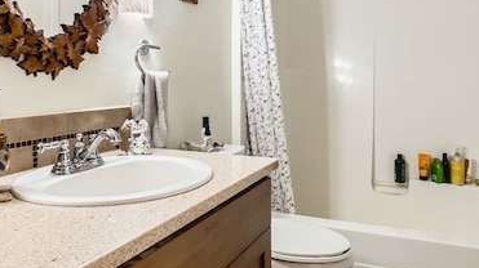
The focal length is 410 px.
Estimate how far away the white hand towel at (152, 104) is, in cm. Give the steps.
Edges: (152, 70), (151, 146)
Physical size ≈ 29.4 cm
Apparent size = √((152 − 151)² + (146 − 70)²) = 76 px
Depth = focal length × physical size / apparent size = 410 × 29.4 / 76 = 158.6 cm
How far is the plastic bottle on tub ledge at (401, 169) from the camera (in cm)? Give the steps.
Edges: (400, 153), (401, 185)
Physical size ≈ 22.0 cm
Apparent size = √((401 − 400)² + (185 − 153)²) = 32 px
Depth = focal length × physical size / apparent size = 410 × 22.0 / 32 = 281.9 cm
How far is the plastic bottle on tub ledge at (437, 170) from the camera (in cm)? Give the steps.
Edges: (436, 157), (437, 183)
Physical size ≈ 16.7 cm
Apparent size = √((437 − 436)² + (183 − 157)²) = 26 px
Depth = focal length × physical size / apparent size = 410 × 16.7 / 26 = 263.3 cm
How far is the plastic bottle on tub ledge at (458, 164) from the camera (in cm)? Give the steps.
Edges: (457, 147), (458, 185)
Physical size ≈ 24.1 cm
Apparent size = √((458 − 457)² + (185 − 147)²) = 38 px
Depth = focal length × physical size / apparent size = 410 × 24.1 / 38 = 260.0 cm
